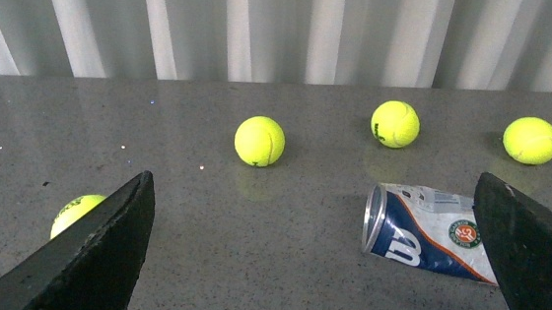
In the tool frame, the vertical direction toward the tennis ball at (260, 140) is down.
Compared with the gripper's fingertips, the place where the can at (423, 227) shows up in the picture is lower.
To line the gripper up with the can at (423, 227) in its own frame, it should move 5 in right and 8 in down.
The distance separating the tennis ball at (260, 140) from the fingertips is 16 in.
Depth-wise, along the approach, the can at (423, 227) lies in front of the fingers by 7 in.
